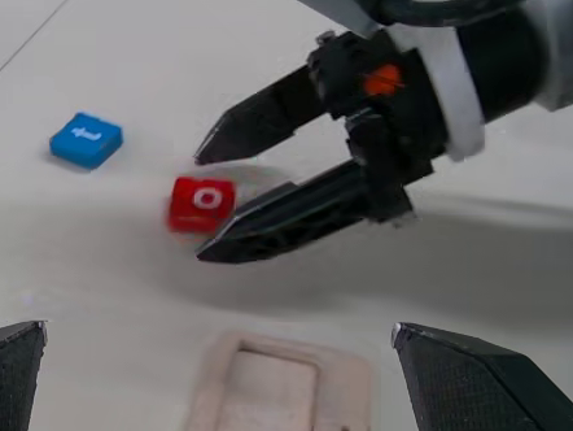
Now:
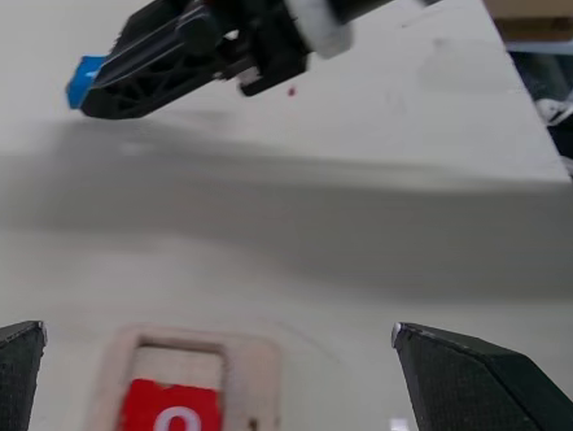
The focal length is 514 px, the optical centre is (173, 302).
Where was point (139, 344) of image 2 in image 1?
[239, 349]
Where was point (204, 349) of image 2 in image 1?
[299, 360]
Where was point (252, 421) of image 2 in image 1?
[344, 430]
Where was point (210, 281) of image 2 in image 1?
[305, 298]
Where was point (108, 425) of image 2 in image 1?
[209, 418]
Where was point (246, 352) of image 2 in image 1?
[339, 366]
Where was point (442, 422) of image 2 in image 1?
on the gripper
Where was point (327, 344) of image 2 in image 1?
hidden
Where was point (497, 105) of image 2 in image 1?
out of view
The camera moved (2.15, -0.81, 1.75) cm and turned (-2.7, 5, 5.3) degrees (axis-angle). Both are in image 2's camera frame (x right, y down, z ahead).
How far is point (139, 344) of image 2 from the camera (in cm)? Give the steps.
Match in image 1: (239, 349)
Lens distortion: small
With the camera's turn undone = (239, 349) rotated by (2.7, -5, -5.3) degrees = (197, 320)
Parallax in x = 197 - 139 = 58 px
Pixels from centre = 197 - 173 = 24 px
Depth = (focal length * move right - pixels from centre * move ahead) / parallax = (514 * 2.15 - 24 * 1.75) / 58 = (1105.1 - 42) / 58 = 1063.1 / 58 = 18.3 cm
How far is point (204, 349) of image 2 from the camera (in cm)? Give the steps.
Match in image 1: (299, 360)
Lens distortion: small
With the camera's turn undone = (299, 360) rotated by (2.7, -5, -5.3) degrees = (256, 325)
Parallax in x = 256 - 204 = 52 px
Pixels from centre = 256 - 173 = 83 px
Depth = (focal length * move right - pixels from centre * move ahead) / parallax = (514 * 2.15 - 83 * 1.75) / 52 = (1105.1 - 145.25) / 52 = 959.85 / 52 = 18.5 cm
